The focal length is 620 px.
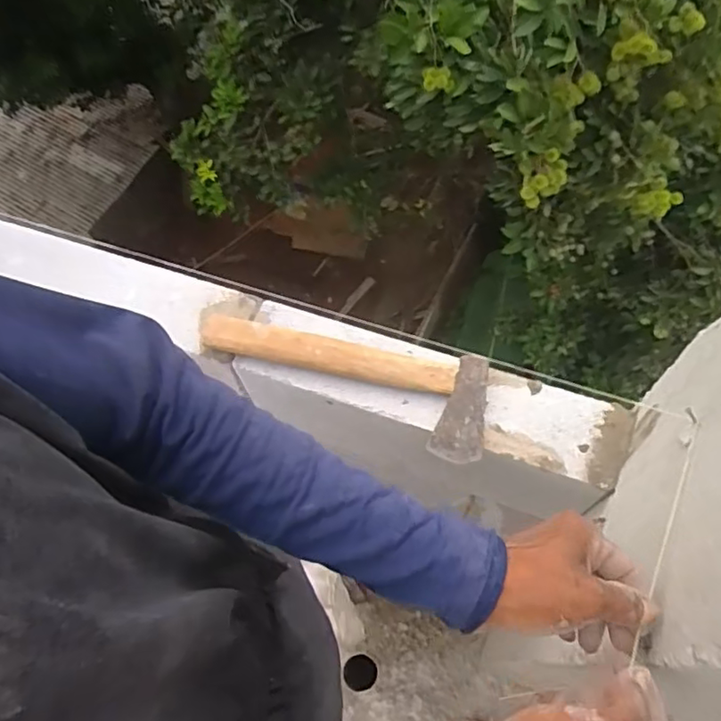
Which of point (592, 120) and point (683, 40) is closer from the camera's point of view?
point (683, 40)

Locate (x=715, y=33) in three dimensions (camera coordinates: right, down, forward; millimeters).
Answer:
(1205, -1109, 2102)

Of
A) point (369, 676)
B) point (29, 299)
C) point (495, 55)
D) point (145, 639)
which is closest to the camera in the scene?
point (145, 639)

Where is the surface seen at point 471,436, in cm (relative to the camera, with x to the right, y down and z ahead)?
(12.1, 8.3, 67.1)

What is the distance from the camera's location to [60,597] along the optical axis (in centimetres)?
23.6

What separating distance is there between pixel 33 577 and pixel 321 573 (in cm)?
54.7

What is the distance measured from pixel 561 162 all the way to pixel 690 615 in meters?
1.87

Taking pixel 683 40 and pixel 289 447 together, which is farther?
pixel 683 40

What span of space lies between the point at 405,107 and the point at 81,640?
226.6 centimetres

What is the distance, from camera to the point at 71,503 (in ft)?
0.87

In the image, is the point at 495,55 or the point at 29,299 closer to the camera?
the point at 29,299

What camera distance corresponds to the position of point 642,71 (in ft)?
7.18

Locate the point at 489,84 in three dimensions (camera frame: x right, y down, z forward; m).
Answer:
(0.418, -0.893, 2.012)

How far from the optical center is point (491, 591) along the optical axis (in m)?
0.35

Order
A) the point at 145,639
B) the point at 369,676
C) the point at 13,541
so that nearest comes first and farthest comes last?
the point at 13,541, the point at 145,639, the point at 369,676

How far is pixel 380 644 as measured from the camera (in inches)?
54.40

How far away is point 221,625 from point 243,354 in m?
0.39

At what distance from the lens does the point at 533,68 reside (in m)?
1.95

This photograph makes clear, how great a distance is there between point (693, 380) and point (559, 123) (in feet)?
5.38

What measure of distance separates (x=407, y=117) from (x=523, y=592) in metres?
2.19

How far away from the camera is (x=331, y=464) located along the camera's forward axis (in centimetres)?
39.9

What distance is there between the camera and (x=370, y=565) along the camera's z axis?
37.9cm

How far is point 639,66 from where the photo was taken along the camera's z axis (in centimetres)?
216.5
